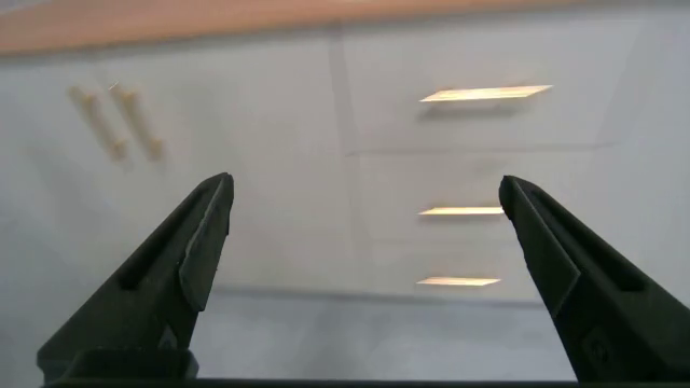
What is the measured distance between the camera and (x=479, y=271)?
78.5 centimetres

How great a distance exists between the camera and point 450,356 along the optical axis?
890 mm

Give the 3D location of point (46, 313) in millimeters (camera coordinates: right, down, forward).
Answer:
(-821, 334, 977)

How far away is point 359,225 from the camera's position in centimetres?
75.0

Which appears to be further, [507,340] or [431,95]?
[507,340]

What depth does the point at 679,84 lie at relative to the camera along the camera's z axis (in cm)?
46.5

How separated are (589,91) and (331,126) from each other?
38.2 cm

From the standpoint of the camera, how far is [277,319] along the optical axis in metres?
1.03

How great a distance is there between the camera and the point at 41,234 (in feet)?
3.13

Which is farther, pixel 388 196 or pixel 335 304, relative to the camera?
pixel 335 304

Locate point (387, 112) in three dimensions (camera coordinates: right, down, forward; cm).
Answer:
(7.5, -12.9, 55.9)

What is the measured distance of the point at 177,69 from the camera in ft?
1.82

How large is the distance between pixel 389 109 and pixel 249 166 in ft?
0.97

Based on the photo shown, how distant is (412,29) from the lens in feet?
1.53

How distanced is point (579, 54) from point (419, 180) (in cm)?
29.8

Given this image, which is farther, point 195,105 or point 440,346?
point 440,346

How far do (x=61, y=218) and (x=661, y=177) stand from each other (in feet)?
4.20

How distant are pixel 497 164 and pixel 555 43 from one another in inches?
7.96

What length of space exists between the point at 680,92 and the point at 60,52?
36.32 inches

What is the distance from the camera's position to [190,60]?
1.779 feet

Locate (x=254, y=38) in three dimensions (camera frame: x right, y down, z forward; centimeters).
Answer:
(-12.3, -22.4, 50.3)
